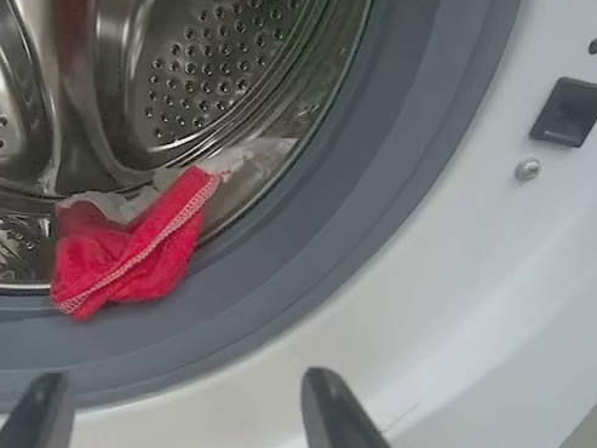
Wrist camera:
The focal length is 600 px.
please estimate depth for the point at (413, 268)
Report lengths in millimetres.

246mm

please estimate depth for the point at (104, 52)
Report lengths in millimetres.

481mm

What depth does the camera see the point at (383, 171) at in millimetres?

217mm

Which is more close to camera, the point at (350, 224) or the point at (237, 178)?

the point at (350, 224)

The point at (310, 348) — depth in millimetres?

256mm

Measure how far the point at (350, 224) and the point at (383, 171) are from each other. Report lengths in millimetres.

22mm

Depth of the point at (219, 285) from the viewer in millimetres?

247mm

